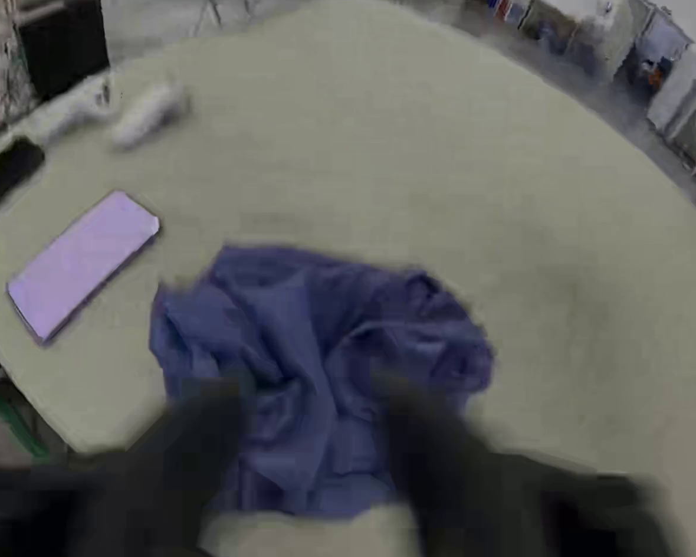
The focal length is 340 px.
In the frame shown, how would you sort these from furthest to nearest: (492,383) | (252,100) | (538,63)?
(538,63) → (252,100) → (492,383)

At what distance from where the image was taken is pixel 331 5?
762 millimetres

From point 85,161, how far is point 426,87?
605 mm

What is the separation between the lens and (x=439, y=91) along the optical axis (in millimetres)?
588

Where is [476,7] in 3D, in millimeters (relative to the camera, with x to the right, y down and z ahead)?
(2436, -4580, 4285)

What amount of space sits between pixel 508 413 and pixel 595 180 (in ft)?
1.987

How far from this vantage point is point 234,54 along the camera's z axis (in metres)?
0.485

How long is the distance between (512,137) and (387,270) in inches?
17.68

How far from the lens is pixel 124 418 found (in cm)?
20.4

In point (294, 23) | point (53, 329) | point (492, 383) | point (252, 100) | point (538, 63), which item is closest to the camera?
point (53, 329)

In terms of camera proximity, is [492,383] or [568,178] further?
[568,178]

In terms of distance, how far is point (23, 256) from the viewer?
222mm

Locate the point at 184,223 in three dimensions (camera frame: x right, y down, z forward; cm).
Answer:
(-16.0, -5.1, 29.9)

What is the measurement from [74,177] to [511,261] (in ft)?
1.742

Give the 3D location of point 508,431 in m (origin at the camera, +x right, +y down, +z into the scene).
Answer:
(0.155, 0.151, 0.284)

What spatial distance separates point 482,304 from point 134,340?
338 mm

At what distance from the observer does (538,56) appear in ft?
11.310

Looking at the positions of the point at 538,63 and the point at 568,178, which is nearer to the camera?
the point at 568,178

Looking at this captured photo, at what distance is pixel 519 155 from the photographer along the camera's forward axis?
540 mm

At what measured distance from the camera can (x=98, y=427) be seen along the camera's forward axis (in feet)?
0.634

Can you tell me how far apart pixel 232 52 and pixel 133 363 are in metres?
0.549

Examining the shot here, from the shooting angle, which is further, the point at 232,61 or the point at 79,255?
the point at 232,61

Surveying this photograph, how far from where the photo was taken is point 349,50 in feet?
1.951
